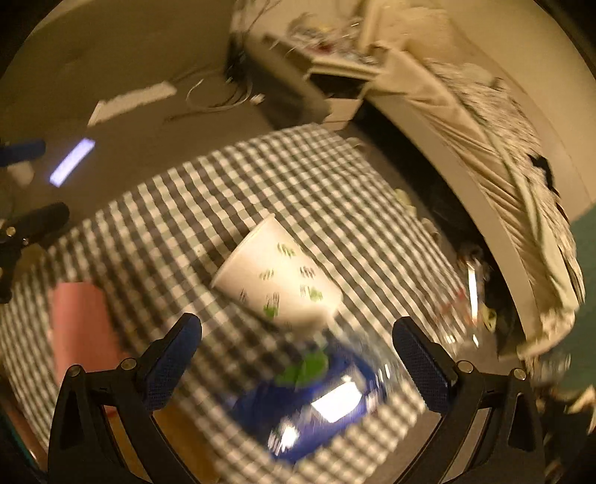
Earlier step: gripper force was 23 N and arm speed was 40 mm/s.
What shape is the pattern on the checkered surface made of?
Small squares
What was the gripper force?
23 N
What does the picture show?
A gripper's two dark fingers reach over a checkered surface holding several objects, with a bed in the background.
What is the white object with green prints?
It is a paper cup.
farther from camera: the surface at (467, 145) than the blue bottle at (320, 398)?
Yes
